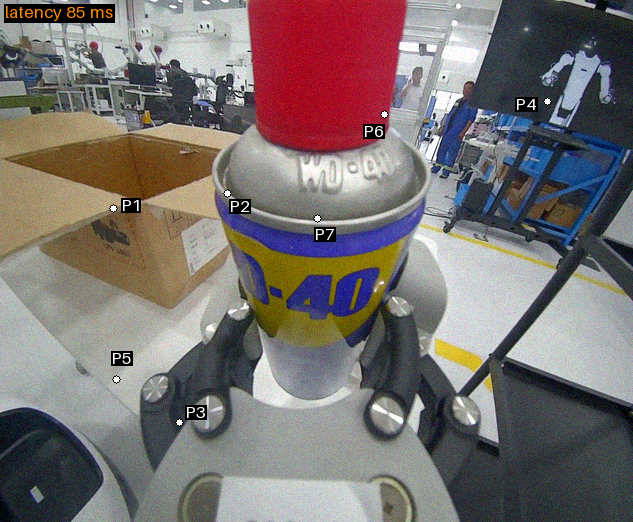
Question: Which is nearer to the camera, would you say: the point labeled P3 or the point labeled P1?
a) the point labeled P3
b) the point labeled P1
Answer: a

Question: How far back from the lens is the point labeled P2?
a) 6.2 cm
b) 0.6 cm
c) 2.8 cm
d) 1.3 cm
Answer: a

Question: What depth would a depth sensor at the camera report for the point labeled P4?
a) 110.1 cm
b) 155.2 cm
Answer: b

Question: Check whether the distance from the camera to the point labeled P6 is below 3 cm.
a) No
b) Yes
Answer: a

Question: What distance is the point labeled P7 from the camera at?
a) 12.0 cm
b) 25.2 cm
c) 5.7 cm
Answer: c

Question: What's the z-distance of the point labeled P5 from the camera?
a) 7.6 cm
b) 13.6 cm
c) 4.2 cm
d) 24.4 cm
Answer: d

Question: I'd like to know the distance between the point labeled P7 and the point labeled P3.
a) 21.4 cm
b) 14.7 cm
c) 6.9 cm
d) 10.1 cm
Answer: c

